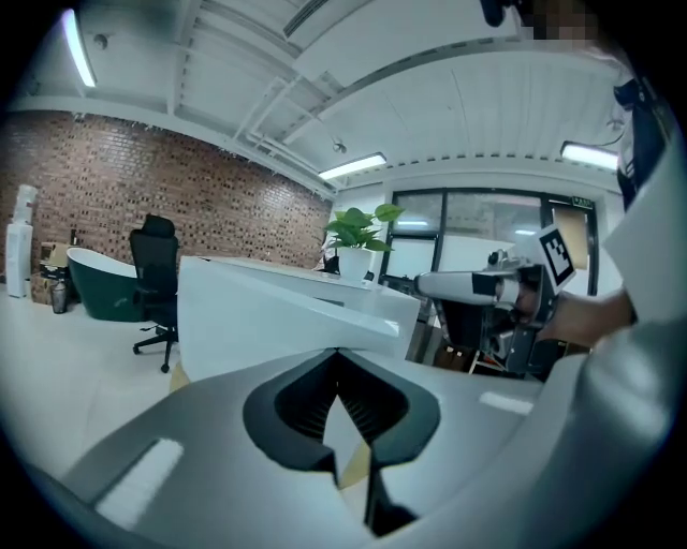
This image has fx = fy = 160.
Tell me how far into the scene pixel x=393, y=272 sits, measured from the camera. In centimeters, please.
About 285 centimeters.

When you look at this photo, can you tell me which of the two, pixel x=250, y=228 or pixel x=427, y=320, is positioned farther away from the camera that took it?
Pixel x=250, y=228.

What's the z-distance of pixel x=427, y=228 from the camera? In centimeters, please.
About 248 centimeters.

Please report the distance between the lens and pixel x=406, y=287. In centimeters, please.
About 260 centimeters.

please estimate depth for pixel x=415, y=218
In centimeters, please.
About 262 centimeters.

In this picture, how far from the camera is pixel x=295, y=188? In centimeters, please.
About 287 centimeters.

